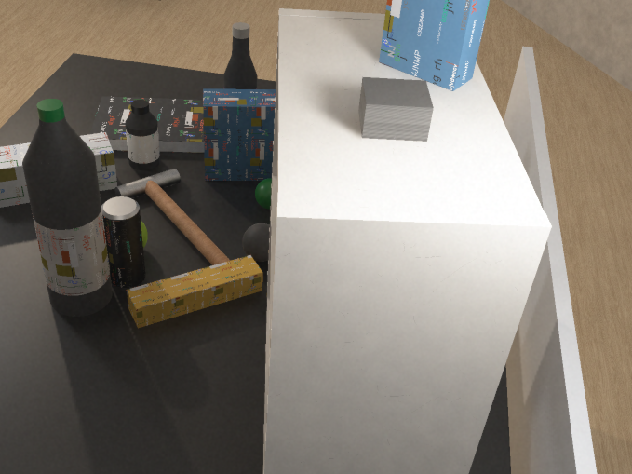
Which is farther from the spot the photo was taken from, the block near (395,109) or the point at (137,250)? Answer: the point at (137,250)
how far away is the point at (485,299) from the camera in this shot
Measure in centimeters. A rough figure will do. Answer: ~61 cm
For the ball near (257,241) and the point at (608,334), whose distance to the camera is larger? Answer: the point at (608,334)
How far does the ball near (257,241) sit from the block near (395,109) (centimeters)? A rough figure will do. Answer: ~55 cm
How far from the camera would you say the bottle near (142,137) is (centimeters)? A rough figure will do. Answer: ~132 cm
